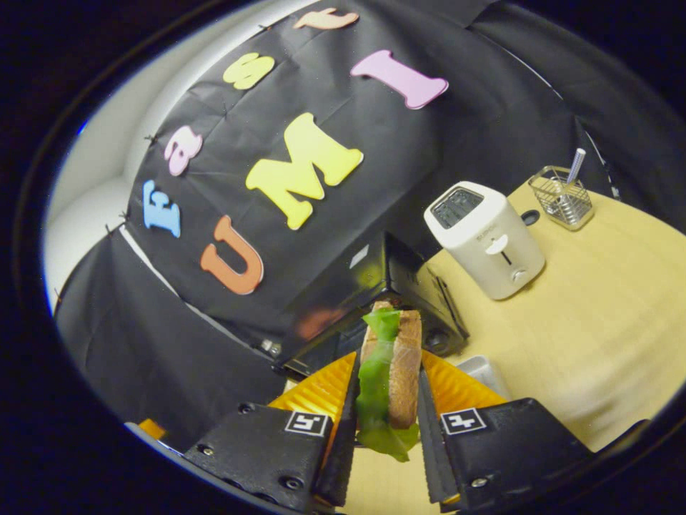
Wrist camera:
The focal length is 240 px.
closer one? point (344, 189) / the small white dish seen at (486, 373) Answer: The small white dish seen at (486, 373) is the nearer one.
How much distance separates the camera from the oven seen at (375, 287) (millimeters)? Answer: I'd estimate 296 millimetres.
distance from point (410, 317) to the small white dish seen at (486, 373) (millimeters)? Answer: Looks like 234 millimetres.
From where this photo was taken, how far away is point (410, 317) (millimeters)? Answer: About 132 millimetres from the camera.
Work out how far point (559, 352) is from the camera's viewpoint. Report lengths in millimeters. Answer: About 171 millimetres.
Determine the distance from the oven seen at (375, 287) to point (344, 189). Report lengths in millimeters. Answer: Around 458 millimetres.
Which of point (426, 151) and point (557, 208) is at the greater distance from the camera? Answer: The farther one is point (426, 151).
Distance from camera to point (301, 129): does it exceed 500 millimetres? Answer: yep
